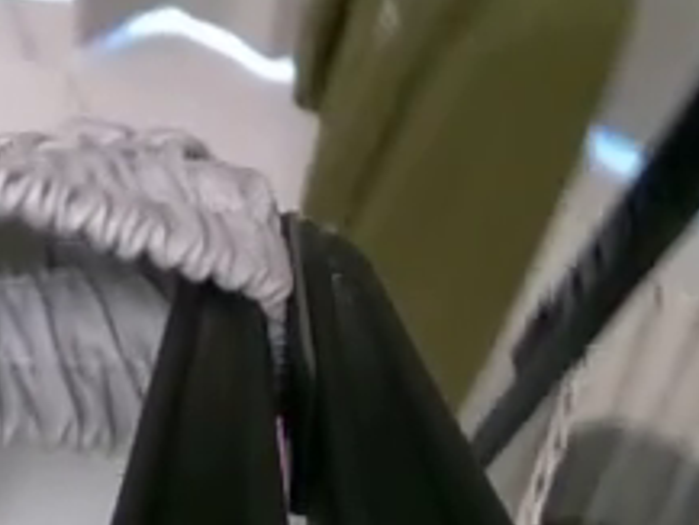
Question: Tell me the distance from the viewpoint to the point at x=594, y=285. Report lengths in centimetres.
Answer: 60.2 centimetres

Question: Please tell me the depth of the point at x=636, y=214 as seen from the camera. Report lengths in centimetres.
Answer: 55.4 centimetres

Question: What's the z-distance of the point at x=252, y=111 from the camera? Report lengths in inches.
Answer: 54.5 inches

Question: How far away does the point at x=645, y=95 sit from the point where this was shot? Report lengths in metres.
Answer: 1.322 metres

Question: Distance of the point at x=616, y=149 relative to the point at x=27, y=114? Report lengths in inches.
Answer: 30.0 inches

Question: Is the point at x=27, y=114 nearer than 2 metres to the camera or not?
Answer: Yep

